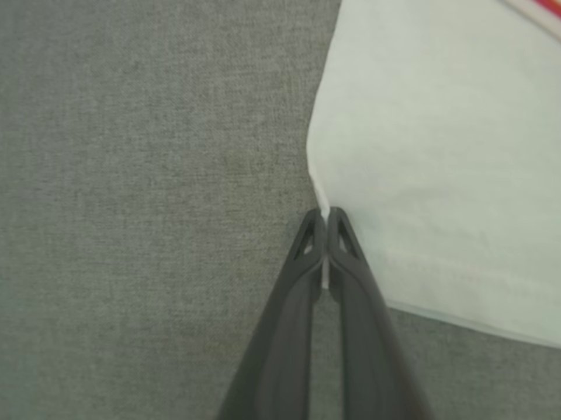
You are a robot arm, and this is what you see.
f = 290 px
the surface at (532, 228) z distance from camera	8.0 centimeters
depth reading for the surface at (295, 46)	9.4 centimeters
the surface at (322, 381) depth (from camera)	10.3 centimeters
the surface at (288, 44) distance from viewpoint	9.5 centimeters
